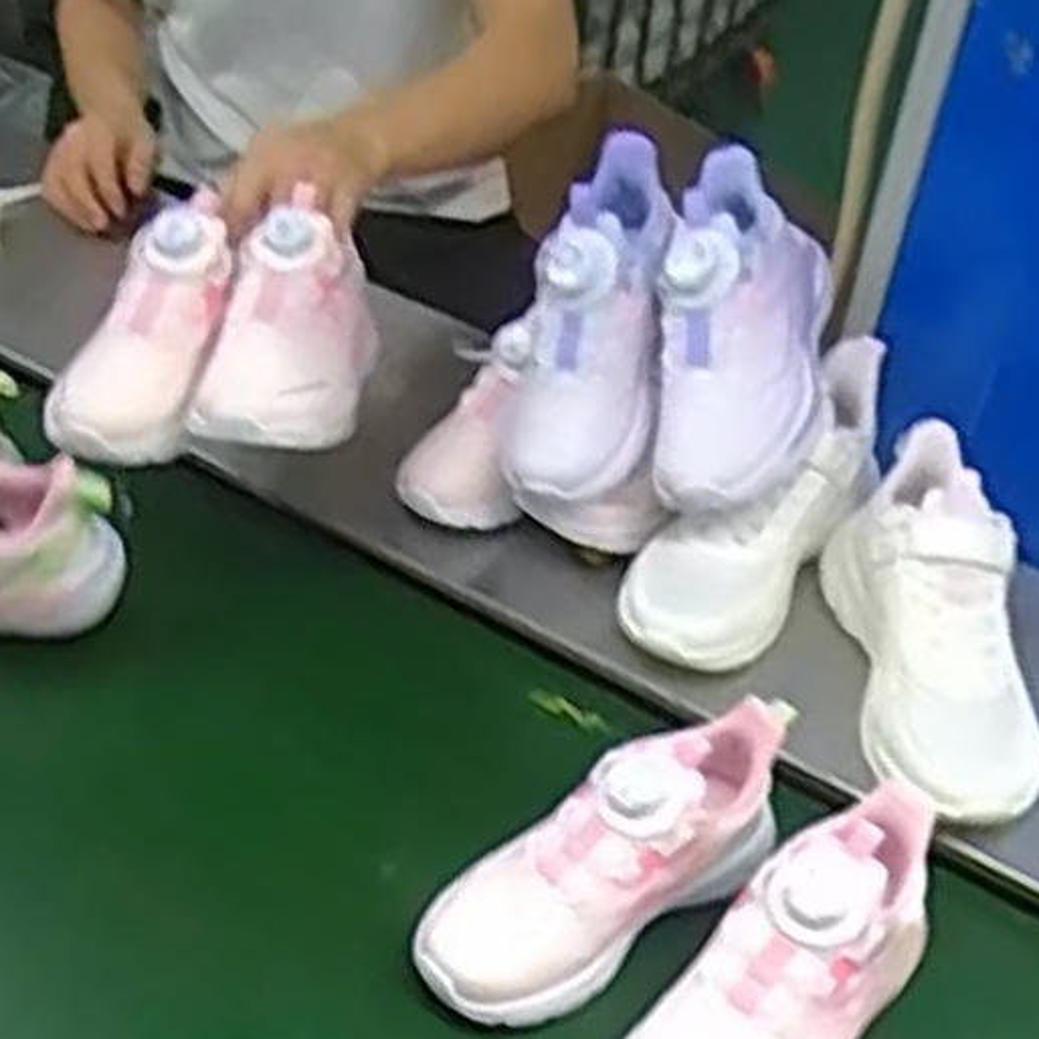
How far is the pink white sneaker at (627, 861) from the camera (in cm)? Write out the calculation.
Edge pixels: (427, 989), (796, 714)
Actual span across the view ≈ 23.1 cm
Apparent span = sqrt((796 - 427)^2 + (989 - 714)^2) = 460 px
Focal length ≈ 1600 px
Distance = focal length * actual span / apparent span = 1600 * 23.1 / 460 = 80.3 cm
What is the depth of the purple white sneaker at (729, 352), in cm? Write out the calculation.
Edge pixels: (739, 144), (724, 512)
Actual span across the view ≈ 21.1 cm
Apparent span = sqrt((739 - 724)^2 + (512 - 144)^2) = 368 px
Distance = focal length * actual span / apparent span = 1600 * 21.1 / 368 = 91.7 cm
